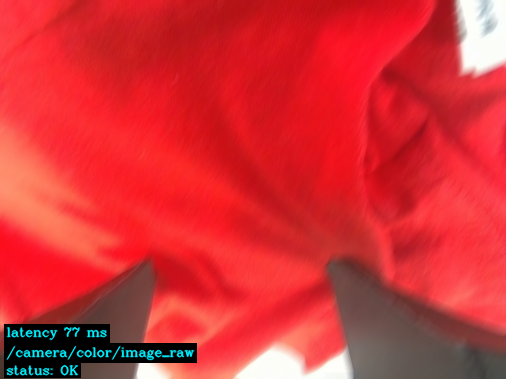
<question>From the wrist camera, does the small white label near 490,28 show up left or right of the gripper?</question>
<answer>That's right.</answer>
